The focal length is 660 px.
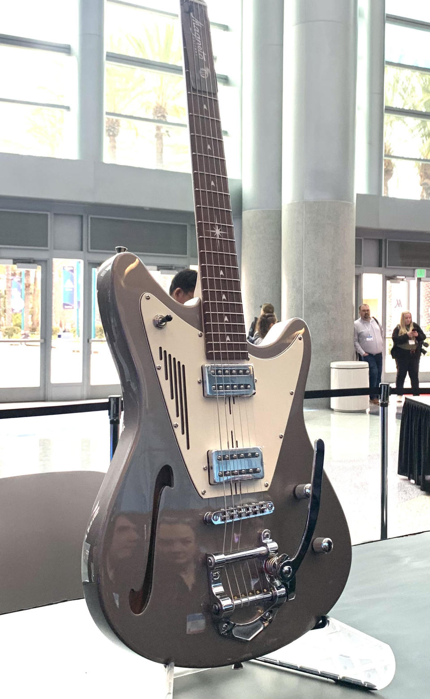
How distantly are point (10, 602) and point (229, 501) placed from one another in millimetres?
891

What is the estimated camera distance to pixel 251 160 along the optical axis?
11586mm

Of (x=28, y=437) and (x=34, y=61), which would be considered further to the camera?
(x=34, y=61)

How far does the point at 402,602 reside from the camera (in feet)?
6.63

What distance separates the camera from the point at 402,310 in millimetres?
13867

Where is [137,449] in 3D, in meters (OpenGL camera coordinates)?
(-0.16, -0.21, -1.37)

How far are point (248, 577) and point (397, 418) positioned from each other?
26.2 feet

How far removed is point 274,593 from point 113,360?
2.08 ft

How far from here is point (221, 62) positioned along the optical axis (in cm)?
1221

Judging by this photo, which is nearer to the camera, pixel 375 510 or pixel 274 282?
pixel 375 510

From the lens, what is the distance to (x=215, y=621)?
4.62 ft

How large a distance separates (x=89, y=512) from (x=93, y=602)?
0.85 meters

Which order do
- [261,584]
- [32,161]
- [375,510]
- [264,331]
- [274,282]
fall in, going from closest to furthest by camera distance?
[261,584] → [375,510] → [264,331] → [32,161] → [274,282]

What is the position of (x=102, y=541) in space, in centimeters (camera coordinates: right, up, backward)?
(-22, -38, -131)

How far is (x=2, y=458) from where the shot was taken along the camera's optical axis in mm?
6488

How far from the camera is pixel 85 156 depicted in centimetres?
1062

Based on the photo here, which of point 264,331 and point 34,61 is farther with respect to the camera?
point 34,61

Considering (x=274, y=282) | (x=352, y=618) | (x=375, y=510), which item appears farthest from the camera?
(x=274, y=282)

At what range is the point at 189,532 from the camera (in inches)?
55.9

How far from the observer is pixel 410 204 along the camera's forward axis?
12633 mm

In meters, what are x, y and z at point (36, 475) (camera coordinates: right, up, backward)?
(-0.57, -0.40, -2.10)

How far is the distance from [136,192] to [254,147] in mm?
2370

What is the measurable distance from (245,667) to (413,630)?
0.51m
